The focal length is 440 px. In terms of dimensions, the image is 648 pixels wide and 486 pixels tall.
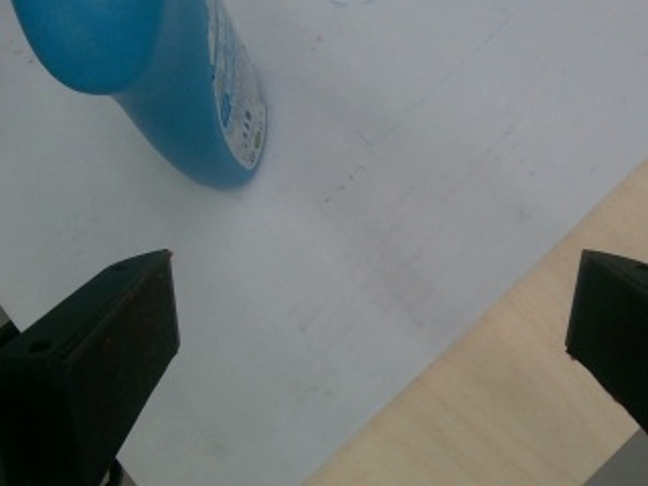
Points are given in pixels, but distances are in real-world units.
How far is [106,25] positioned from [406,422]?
0.30m

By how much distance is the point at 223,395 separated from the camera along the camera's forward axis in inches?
13.46

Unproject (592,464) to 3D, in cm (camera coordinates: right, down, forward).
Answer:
(19.1, 15.8, 30.8)

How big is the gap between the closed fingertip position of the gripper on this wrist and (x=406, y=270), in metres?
0.22

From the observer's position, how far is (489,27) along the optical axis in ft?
1.09

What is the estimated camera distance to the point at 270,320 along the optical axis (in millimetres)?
341

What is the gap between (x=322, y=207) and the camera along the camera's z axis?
13.41 inches

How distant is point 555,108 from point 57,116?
0.40 metres

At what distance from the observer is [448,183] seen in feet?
1.08

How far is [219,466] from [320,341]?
0.411 ft

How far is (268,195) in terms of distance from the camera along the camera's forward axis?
0.35 m

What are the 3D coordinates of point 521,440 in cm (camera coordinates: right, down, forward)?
(14.3, 14.3, 31.6)

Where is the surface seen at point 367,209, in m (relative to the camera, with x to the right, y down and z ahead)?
(0.033, -0.026, 0.336)

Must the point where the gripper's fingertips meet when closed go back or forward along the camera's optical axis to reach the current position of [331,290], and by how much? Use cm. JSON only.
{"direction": "forward", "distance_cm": 22.3}

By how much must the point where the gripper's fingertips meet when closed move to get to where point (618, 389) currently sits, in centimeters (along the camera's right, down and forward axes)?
(4.5, 2.2, -3.0)

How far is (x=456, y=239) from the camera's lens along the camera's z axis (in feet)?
1.07

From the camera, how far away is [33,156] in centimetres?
37.6

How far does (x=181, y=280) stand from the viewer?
1.155 feet

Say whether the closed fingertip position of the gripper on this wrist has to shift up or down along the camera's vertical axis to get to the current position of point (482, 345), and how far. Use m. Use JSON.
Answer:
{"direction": "down", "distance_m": 0.069}

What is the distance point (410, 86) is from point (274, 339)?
221mm

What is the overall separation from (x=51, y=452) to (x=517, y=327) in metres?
0.32

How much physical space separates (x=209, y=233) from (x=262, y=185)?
0.187 feet
